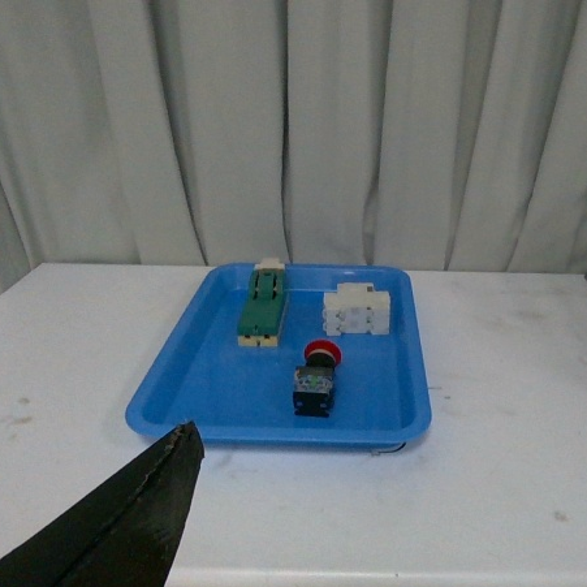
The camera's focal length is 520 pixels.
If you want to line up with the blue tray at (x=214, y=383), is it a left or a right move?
Should be left.

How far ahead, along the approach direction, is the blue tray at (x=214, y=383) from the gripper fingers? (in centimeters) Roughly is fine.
The blue tray at (x=214, y=383): 34 centimeters.

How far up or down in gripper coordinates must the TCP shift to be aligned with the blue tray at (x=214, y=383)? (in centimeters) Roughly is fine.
Shift 25 centimeters down.

